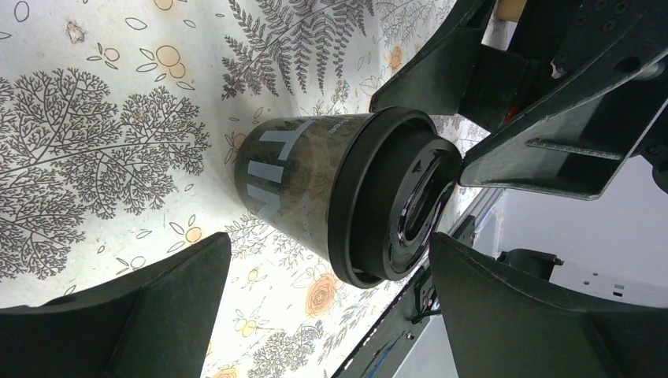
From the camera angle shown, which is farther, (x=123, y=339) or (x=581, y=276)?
(x=581, y=276)

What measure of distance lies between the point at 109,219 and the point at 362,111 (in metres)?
0.206

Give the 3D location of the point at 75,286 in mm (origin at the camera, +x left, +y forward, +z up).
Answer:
(121, 156, -44)

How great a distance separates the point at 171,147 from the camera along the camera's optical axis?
176 mm

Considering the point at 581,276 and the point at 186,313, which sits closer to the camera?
the point at 186,313

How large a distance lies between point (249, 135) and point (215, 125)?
23 mm

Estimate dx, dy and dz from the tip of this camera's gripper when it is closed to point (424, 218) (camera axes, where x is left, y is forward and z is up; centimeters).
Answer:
(-4.6, 1.7, 0.6)

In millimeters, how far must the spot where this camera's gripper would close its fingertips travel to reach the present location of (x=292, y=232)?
31

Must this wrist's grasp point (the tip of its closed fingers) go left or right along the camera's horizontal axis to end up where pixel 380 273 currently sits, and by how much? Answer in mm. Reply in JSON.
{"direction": "right", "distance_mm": 22}

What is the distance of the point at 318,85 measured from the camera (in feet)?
0.810

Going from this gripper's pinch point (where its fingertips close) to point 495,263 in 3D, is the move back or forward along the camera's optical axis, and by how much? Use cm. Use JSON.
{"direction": "back", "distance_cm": 4.4}

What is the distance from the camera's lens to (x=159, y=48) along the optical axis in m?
0.161

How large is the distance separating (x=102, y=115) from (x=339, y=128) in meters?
0.106

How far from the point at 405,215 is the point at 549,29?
6.29 inches

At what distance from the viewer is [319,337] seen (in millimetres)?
320

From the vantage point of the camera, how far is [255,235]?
0.761 feet

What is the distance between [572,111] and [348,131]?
0.103 m

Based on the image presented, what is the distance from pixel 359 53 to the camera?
0.274 meters

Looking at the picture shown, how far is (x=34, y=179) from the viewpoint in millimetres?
136

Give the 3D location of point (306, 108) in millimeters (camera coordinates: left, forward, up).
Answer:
(21, 243, 61)

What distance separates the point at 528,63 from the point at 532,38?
2.2 centimetres

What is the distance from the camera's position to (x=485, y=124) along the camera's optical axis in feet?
0.771

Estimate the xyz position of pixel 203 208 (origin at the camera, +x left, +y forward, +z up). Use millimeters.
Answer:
(77, 198, -9)

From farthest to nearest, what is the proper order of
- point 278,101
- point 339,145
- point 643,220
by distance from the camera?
point 643,220
point 278,101
point 339,145

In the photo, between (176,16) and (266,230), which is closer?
(176,16)

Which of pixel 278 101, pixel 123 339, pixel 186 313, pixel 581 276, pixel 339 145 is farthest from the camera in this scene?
pixel 581 276

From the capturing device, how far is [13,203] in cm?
13.3
